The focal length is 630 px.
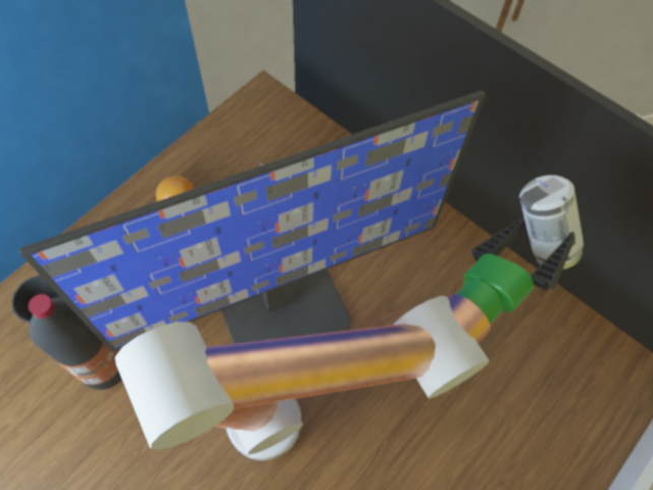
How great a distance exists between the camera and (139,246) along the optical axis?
2.610ft

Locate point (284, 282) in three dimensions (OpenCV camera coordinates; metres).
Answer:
(-0.072, 0.064, 1.084)

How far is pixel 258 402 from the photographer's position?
2.450 feet

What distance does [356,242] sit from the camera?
3.497 feet

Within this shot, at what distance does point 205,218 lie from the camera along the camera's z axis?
2.639 ft

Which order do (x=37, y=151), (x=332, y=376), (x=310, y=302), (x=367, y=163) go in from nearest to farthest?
(x=332, y=376) → (x=367, y=163) → (x=310, y=302) → (x=37, y=151)

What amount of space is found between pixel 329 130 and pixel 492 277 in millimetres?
627

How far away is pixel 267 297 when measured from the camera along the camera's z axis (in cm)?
113.9

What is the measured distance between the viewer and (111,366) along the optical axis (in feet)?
3.56

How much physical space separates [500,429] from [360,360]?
464mm

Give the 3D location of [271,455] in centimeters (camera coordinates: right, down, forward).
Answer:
(-9.2, 35.4, 106.7)

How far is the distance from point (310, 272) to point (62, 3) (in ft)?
2.47

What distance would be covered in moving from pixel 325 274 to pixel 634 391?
60.9 cm

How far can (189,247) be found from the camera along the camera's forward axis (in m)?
0.85

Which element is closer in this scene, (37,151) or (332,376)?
(332,376)

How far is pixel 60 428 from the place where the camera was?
1109 mm

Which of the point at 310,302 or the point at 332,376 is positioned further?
the point at 310,302

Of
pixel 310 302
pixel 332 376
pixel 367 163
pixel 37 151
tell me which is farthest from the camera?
pixel 37 151

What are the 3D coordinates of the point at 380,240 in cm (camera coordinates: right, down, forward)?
(9.3, -0.8, 110.0)

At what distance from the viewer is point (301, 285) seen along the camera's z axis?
1231mm

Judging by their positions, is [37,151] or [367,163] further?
[37,151]

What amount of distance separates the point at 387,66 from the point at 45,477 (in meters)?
1.02

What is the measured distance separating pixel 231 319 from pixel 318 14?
0.69m
